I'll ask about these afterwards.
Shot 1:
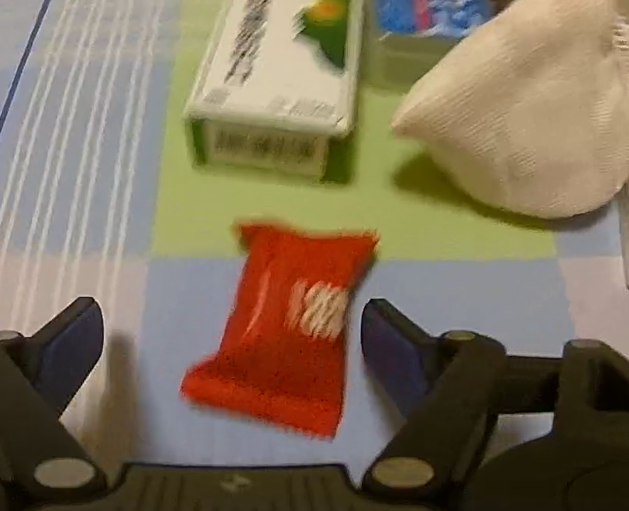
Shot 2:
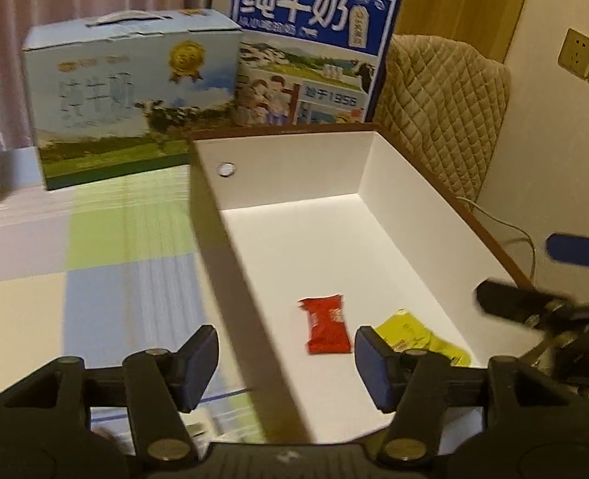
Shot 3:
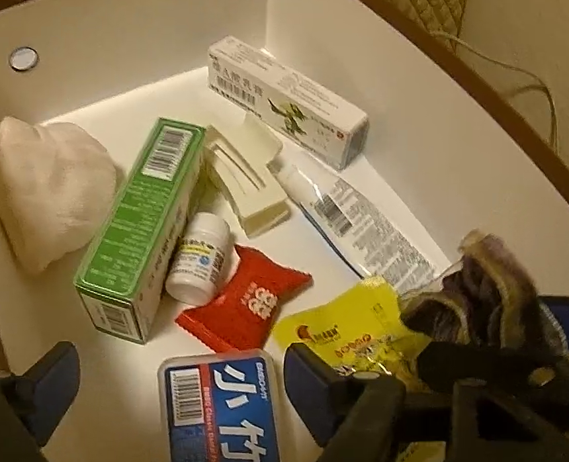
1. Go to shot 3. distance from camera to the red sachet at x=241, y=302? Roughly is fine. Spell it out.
ten inches
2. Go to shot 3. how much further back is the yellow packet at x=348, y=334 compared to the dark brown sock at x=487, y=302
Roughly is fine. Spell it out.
four inches
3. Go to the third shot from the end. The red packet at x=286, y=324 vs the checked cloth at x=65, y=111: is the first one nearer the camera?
yes
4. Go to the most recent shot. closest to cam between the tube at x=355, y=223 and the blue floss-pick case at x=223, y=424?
the blue floss-pick case
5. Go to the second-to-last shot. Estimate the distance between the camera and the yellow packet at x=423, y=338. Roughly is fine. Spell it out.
fifteen inches
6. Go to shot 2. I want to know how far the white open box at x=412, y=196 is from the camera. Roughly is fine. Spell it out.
eighteen inches
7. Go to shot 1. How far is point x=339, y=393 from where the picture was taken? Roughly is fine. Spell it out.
seven inches
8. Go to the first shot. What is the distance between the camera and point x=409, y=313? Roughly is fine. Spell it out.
eight inches
